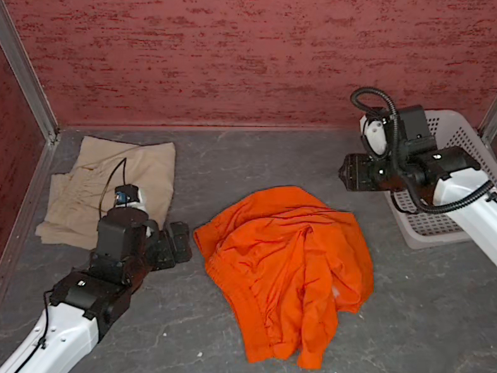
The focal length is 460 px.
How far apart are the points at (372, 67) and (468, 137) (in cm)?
28.5
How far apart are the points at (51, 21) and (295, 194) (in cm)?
68.0
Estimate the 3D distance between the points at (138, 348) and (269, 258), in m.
0.30
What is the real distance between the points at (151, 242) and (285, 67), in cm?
58.2
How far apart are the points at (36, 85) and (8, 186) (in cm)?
27.0
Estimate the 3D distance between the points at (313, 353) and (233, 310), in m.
0.18
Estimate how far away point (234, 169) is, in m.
1.16
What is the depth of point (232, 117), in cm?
126.1
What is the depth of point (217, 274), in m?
0.91
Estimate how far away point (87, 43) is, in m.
1.07
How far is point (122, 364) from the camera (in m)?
0.85
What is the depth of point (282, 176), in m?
1.14
